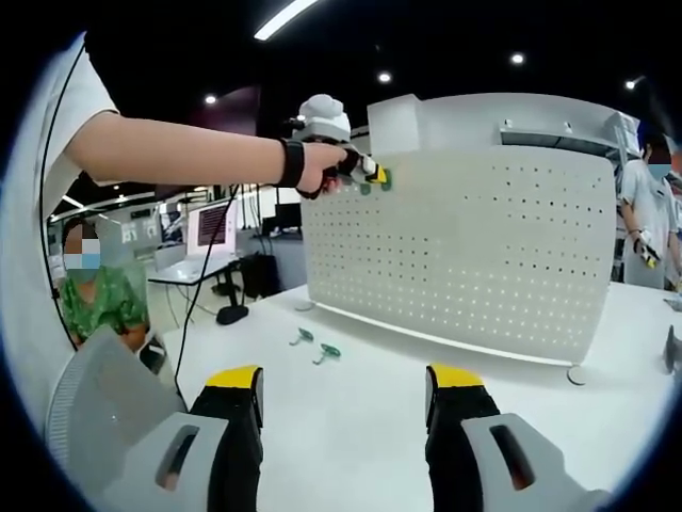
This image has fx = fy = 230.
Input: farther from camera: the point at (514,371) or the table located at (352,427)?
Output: the point at (514,371)
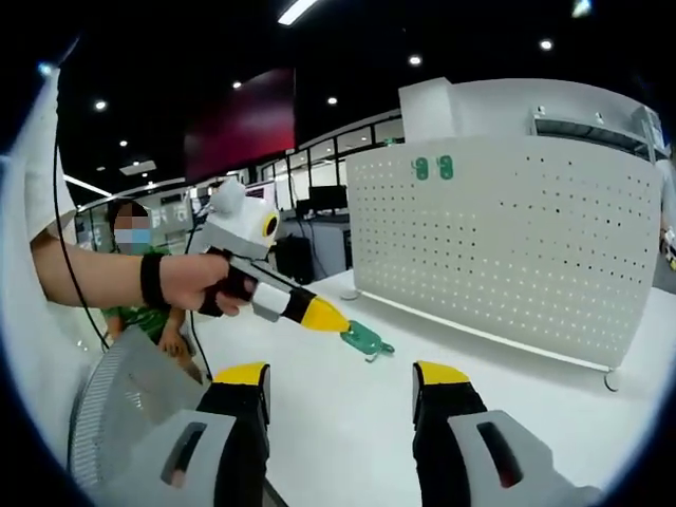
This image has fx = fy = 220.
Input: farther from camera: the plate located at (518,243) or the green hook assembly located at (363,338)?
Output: the plate
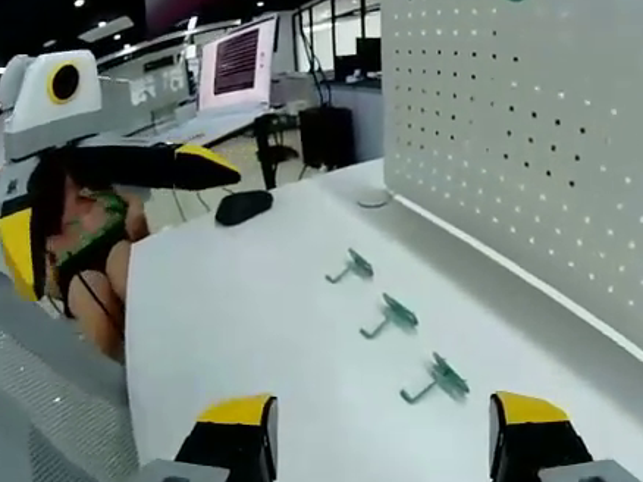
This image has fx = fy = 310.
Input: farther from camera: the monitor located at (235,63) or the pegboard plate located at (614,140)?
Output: the monitor
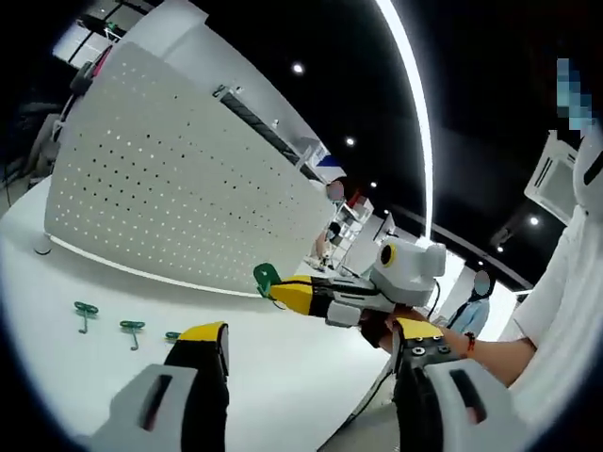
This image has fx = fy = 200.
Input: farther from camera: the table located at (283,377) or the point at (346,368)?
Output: the point at (346,368)
